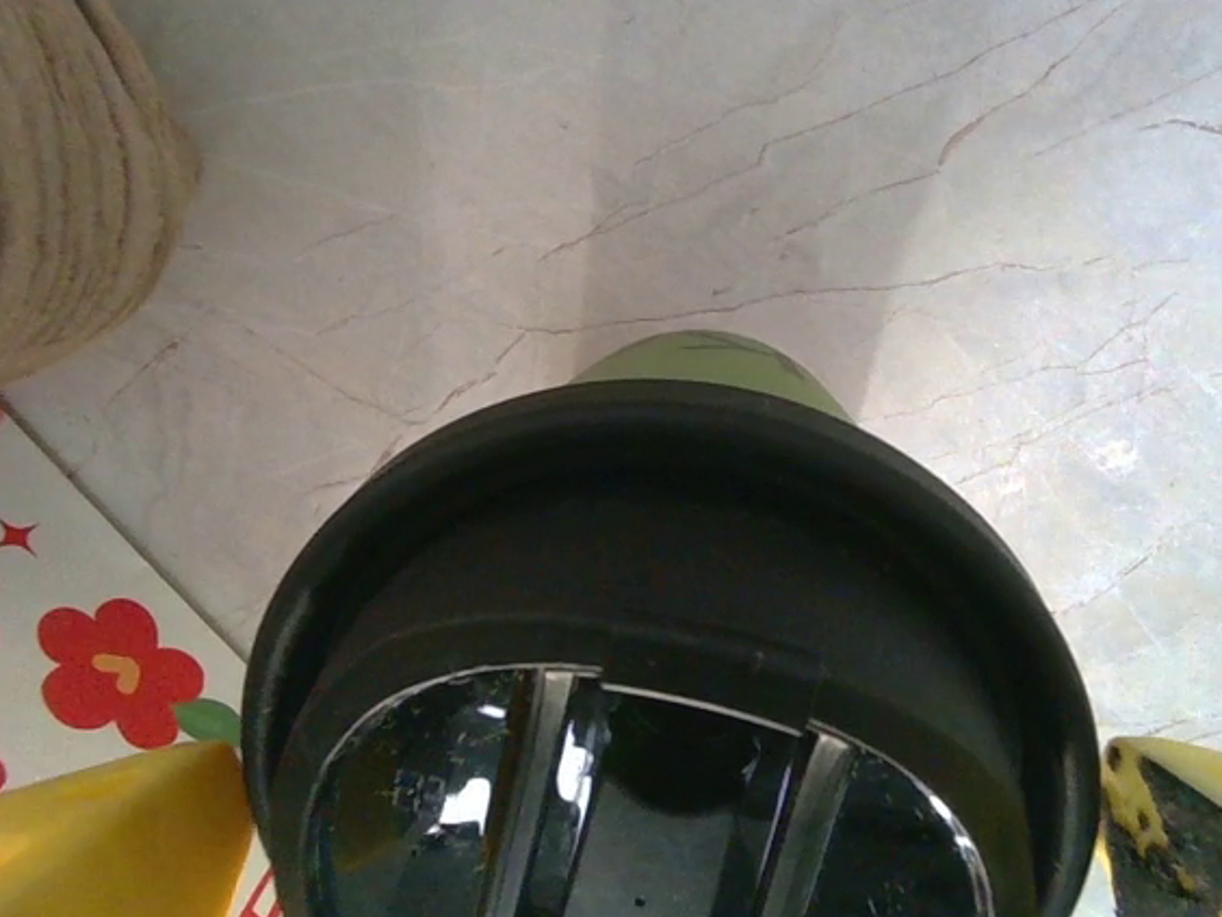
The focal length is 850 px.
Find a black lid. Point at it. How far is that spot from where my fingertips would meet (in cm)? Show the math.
Where the fingertips would meet: pixel (668, 784), depth ≈ 9.3 cm
Black lid: pixel (666, 590), depth ≈ 6.7 cm
Ahead = object depth − fingertip depth = 6.7 − 9.3 = -2.6 cm
Right of the fingertips ≈ -0.1 cm
Down from the fingertips ≈ -2.5 cm
Total distance = √(ahead² + right² + down²) = √((-2.6)² + (-0.1)² + (-2.5)²) = 3.6 cm
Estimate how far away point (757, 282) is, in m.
0.176
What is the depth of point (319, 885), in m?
0.083
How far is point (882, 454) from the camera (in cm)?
7.9
